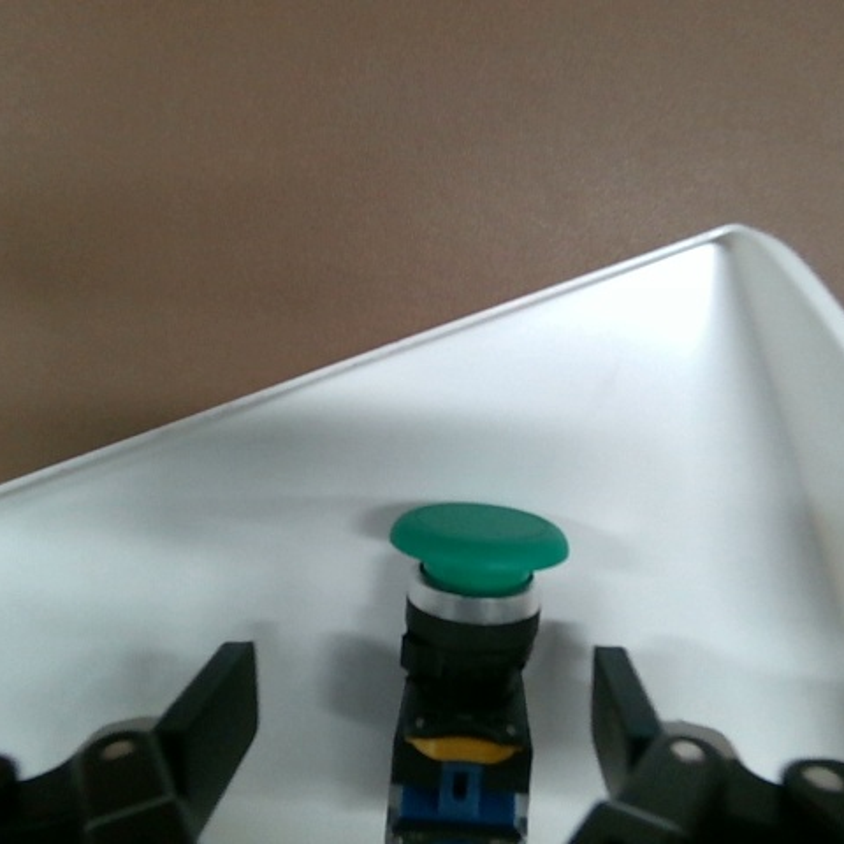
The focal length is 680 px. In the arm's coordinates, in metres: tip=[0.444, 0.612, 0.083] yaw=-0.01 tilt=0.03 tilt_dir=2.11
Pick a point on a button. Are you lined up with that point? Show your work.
Button: pixel (472, 660)
Where the gripper would land: (430, 672)
Error right in the image ≈ 0.010 m
Error up in the image ≈ 0.009 m
Image right, in the arm's axes = (cos(yaw), sin(yaw)) = (cos(-0.01), sin(-0.01)) = (1.000, -0.010)
Image up, in the arm's axes = (-sin(yaw), cos(yaw)) = (0.010, 1.000)
Move = error right * image right + error up * image up = 0.010 * (1.000, -0.010) + 0.009 * (0.010, 1.000) = (0.010, 0.009) m
New position = tip + move = (0.444, 0.612) + (0.010, 0.009) = (0.454, 0.621) m
Length of the move = sqrt(0.010^2 + 0.009^2) = 0.013 m
Lined up (within 0.02 m)? 0.013 < 0.02, so yes
